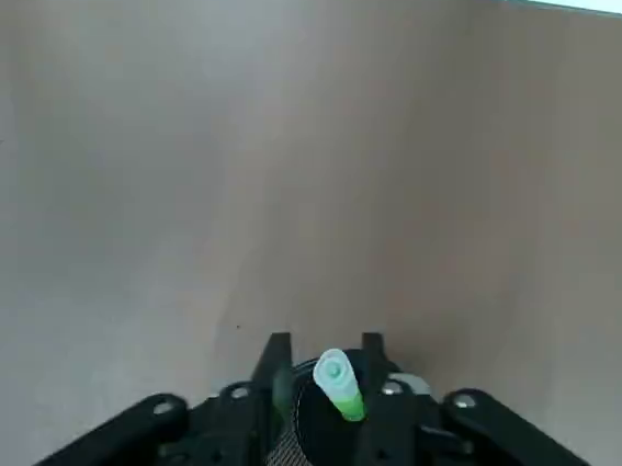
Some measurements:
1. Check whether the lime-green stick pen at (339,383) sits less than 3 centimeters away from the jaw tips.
yes
